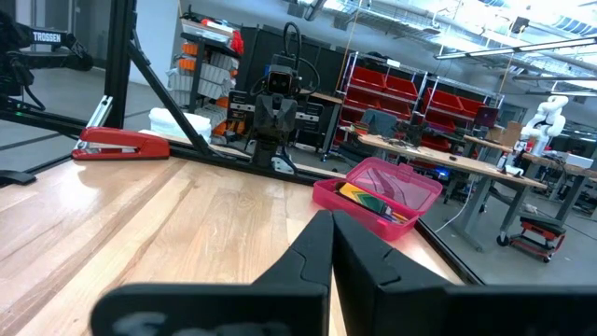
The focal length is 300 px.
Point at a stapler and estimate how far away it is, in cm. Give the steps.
Position in the image: (106, 144)
Opposite edges: (120, 130), (120, 159)
Apparent size = 159 − 130 = 29 px
Real size ≈ 5.9 cm
Distance from the camera = focal length × real size ÷ apparent size = 300 × 5.9 ÷ 29 = 61.0 cm
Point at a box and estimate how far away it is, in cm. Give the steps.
Position in the image: (506, 136)
Opposite edges: (506, 145), (517, 122)
Apparent size = √((517 − 506)² + (145 − 122)²) = 25 px
Real size ≈ 26.5 cm
Distance from the camera = focal length × real size ÷ apparent size = 300 × 26.5 ÷ 25 = 318.0 cm
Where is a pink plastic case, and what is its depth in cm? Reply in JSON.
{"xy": [409, 190], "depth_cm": 76.8}
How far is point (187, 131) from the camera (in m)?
0.712
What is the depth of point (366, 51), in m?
4.909
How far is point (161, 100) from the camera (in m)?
0.684
